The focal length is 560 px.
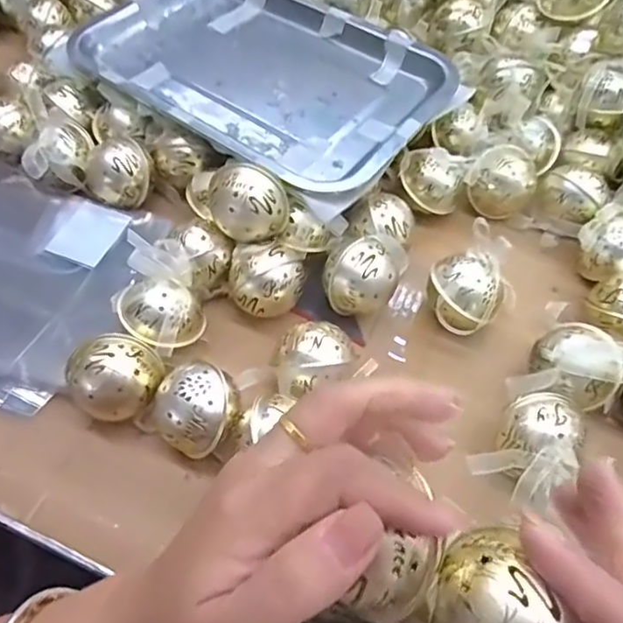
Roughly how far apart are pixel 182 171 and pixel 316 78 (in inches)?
5.85

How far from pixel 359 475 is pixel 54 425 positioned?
264mm

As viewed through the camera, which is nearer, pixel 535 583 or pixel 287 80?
pixel 535 583

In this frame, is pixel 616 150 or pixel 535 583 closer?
pixel 535 583

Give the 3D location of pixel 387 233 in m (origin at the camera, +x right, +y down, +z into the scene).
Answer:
(0.056, -0.059, 0.422)

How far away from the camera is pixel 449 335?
0.44m

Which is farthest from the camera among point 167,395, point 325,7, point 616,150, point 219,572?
point 325,7

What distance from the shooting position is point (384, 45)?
521 mm

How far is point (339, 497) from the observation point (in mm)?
179

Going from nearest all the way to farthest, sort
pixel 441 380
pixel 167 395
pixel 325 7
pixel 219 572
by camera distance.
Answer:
pixel 219 572 → pixel 167 395 → pixel 441 380 → pixel 325 7

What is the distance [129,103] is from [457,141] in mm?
290

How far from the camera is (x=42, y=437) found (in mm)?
366

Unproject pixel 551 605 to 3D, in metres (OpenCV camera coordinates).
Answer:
(0.075, 0.092, 0.179)

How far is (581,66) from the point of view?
517mm

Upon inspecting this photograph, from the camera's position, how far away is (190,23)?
547 millimetres

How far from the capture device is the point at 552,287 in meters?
0.47

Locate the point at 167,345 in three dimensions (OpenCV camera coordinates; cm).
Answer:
(-9.5, 2.2, 37.0)

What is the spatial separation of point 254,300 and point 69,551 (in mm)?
194

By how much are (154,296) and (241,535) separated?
0.23 m

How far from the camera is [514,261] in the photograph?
48.8cm

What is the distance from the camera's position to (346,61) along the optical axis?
0.52 metres

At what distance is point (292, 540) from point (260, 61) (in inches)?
17.92
